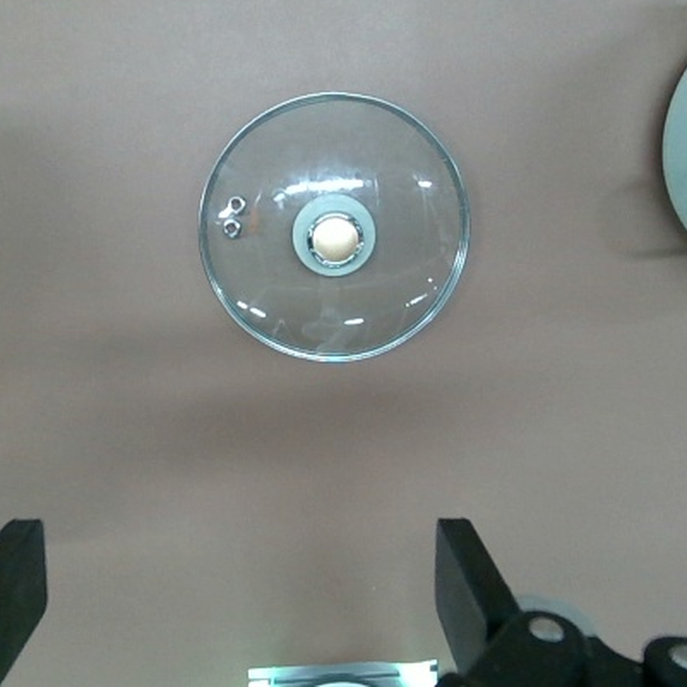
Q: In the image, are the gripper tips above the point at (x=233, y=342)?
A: no
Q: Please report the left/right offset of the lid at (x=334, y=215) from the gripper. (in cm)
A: right 5.2 cm
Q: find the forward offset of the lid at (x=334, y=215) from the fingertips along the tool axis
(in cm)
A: 40.8 cm
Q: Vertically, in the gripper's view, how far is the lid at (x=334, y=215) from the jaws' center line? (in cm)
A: up 8.5 cm
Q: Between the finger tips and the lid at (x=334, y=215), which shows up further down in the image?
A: the finger tips
